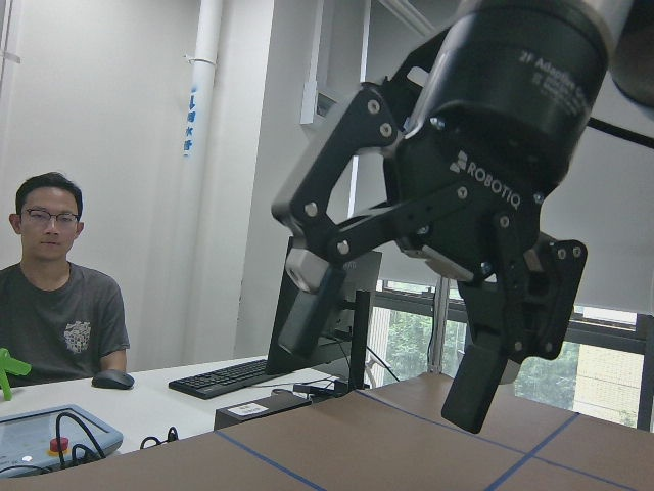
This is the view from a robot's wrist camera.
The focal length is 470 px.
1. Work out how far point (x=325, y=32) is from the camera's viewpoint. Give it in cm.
Point (x=325, y=32) sits about 273.8 cm away.
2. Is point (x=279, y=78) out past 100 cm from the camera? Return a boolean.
true
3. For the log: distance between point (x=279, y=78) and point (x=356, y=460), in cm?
I get 217.6 cm.
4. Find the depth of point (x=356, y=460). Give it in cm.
Approximately 74.1 cm.
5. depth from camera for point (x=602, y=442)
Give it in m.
The depth is 0.953 m.
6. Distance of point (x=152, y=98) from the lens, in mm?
2602 mm.
